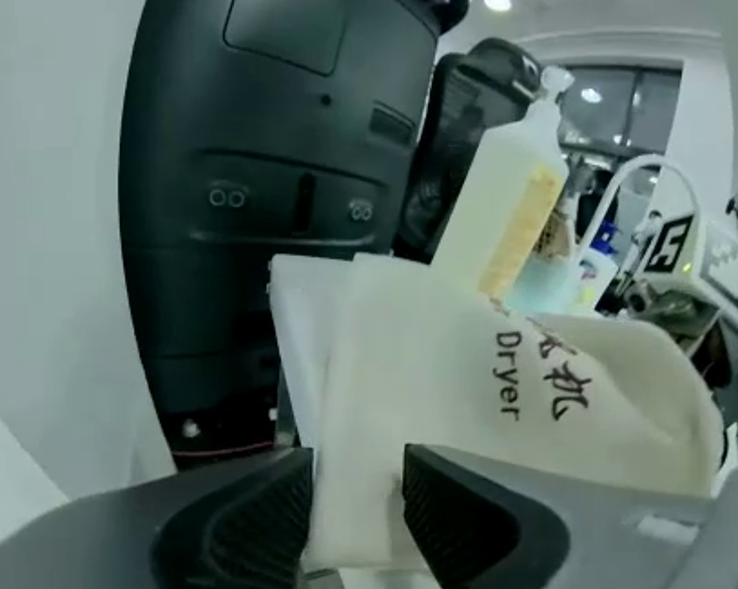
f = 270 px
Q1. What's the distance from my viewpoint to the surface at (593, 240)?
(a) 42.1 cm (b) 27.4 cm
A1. a

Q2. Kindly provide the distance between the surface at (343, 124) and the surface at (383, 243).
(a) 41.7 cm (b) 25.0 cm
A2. b

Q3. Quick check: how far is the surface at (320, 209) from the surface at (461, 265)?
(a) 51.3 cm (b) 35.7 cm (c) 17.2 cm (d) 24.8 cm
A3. d

